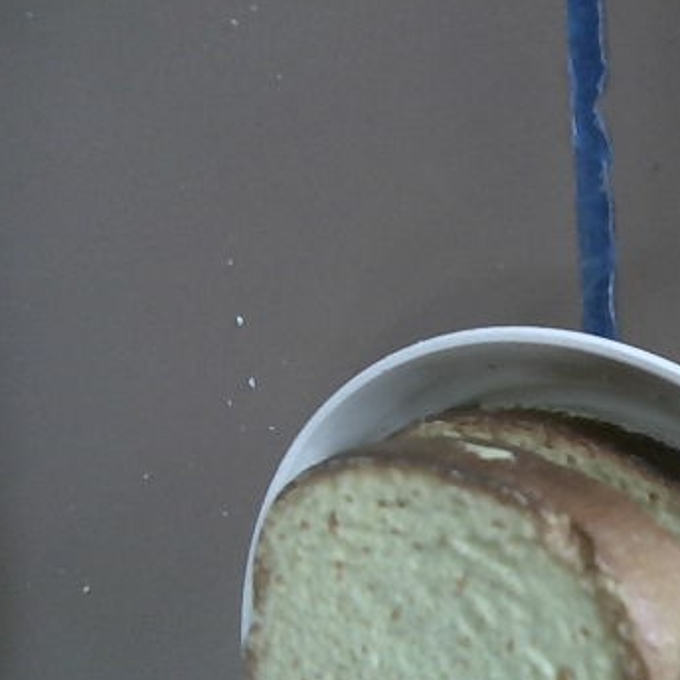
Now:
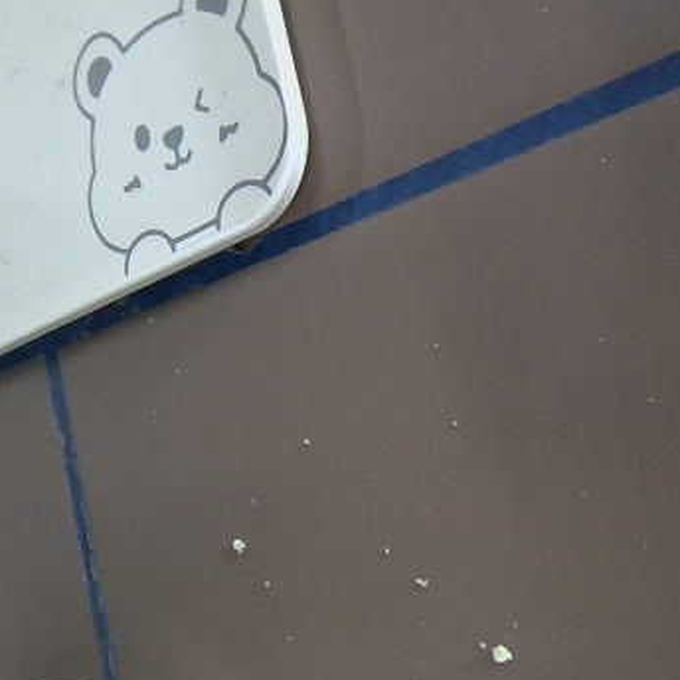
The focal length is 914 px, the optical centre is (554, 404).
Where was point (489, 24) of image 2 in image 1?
out of view
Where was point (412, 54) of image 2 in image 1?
out of view
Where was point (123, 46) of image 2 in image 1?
out of view
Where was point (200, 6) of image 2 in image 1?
out of view
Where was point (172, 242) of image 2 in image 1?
out of view
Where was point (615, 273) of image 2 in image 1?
out of view
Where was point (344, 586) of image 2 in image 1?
out of view
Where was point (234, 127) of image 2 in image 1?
out of view
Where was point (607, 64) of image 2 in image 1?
out of view
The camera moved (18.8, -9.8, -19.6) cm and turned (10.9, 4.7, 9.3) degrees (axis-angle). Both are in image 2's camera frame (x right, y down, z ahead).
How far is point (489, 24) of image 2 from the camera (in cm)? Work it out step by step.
Same point in image 1: out of view, so can't triangulate
Depth ~ 29.4 cm
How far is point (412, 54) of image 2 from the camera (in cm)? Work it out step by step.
Same point in image 1: out of view, so can't triangulate
Depth ~ 30.9 cm
